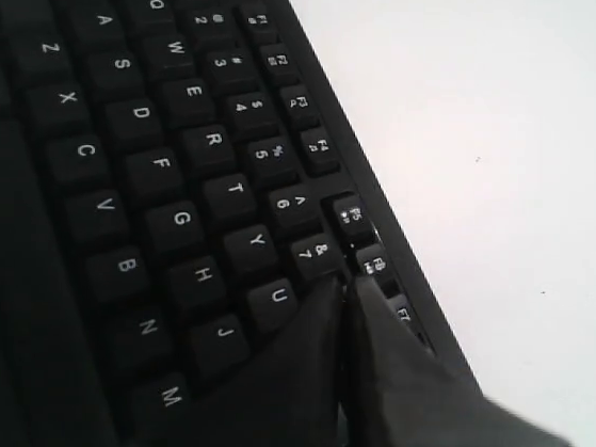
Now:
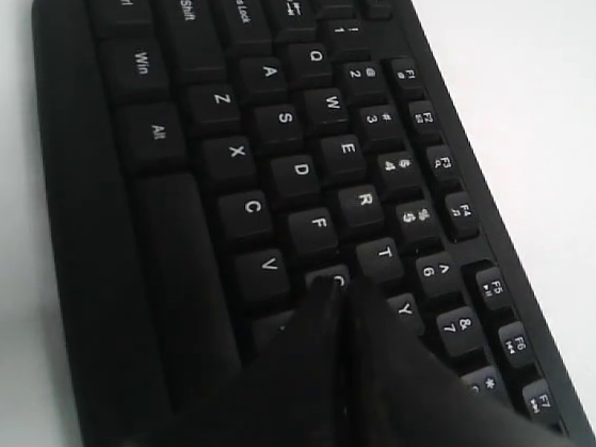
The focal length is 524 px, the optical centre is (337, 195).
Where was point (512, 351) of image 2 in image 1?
[370, 271]
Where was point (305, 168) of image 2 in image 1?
[145, 111]
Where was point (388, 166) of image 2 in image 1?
[239, 107]
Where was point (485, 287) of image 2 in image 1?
[343, 215]
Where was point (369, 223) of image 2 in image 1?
[218, 162]
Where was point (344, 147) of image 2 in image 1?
[190, 90]
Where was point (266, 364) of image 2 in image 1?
on the gripper
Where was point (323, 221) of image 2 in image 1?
[166, 161]
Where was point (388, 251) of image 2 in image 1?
[239, 187]
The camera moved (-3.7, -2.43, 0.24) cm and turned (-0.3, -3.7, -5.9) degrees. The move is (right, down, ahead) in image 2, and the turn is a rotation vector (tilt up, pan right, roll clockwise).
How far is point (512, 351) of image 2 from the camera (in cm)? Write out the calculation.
In image 1: (370, 271)
Lens distortion: small
Without the rotation = (370, 271) rotated by (0.3, 3.7, 5.9) degrees = (396, 273)
Shift in x = 396 - 512 = -116 px
Pixels from centre = 396 - 337 = 59 px
Depth = (focal length * move right - pixels from centre * move ahead) / shift = (524 * (-3.7) - 59 * 0.24) / (-116) = (-1938.8 - 14.16) / (-116) = -1952.96 / (-116) = 16.8 cm
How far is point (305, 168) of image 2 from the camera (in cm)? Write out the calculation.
In image 1: (145, 111)
Lens distortion: small
Without the rotation = (145, 111) rotated by (0.3, 3.7, 5.9) degrees = (192, 93)
Shift in x = 192 - 305 = -113 px
Pixels from centre = 192 - 337 = -145 px
Depth = (focal length * move right - pixels from centre * move ahead) / shift = (524 * (-3.7) - (-145) * 0.24) / (-113) = (-1938.8 - (-34.8)) / (-113) = -1904 / (-113) = 16.8 cm
